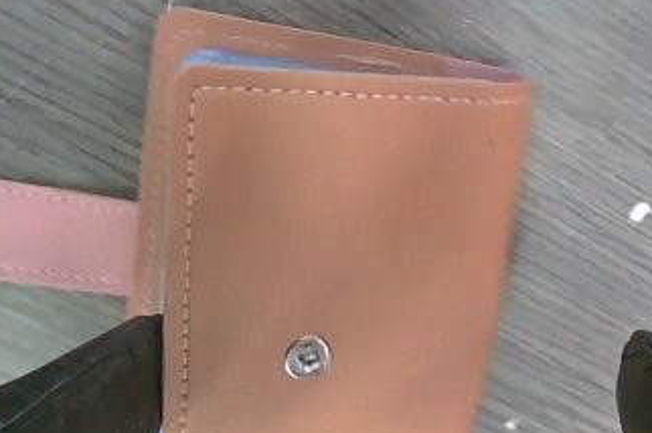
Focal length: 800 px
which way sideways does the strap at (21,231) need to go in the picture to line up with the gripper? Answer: right
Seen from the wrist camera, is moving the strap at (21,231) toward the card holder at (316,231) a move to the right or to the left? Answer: right
